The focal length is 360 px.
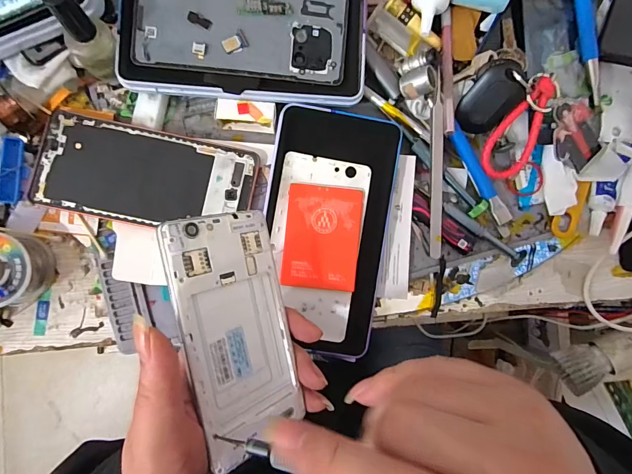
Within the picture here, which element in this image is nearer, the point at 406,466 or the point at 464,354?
the point at 406,466

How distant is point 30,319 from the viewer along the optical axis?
291 mm

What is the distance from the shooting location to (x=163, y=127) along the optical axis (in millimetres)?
304

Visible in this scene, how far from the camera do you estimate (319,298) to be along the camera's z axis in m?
0.29

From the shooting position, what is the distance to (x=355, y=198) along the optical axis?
0.29 m

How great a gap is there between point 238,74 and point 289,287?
170 mm

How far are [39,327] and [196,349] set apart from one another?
0.18m

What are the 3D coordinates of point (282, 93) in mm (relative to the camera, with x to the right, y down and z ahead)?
(-26, -111, 284)

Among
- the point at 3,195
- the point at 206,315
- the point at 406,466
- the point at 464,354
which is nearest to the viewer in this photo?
the point at 406,466

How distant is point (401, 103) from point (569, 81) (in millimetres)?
142

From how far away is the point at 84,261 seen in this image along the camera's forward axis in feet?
0.97

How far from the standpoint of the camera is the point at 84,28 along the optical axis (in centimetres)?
25.2

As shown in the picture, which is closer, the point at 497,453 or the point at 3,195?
the point at 497,453

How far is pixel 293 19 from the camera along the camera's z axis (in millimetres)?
285

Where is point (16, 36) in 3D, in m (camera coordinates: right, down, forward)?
(-0.218, -0.146, 0.271)

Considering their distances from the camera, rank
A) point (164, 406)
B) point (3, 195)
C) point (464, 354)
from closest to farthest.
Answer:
1. point (164, 406)
2. point (3, 195)
3. point (464, 354)

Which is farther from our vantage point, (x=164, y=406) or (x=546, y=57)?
(x=546, y=57)

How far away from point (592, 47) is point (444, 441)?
34.3 cm

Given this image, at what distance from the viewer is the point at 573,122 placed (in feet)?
0.98

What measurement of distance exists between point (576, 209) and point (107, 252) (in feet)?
1.31

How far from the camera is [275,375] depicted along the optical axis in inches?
9.25

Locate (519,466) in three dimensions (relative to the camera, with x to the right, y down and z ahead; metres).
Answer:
(0.065, 0.074, 0.115)

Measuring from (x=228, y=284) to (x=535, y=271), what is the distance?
0.904ft
